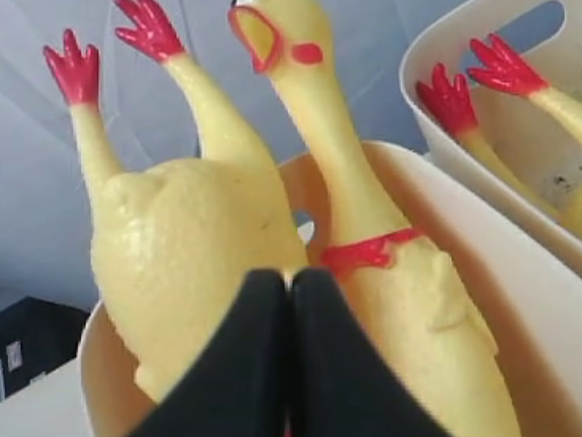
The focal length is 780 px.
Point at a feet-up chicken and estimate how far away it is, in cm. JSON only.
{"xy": [193, 237], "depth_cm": 29.2}
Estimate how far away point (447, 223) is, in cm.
35.3
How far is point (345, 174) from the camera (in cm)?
35.1
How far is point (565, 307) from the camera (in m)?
0.29
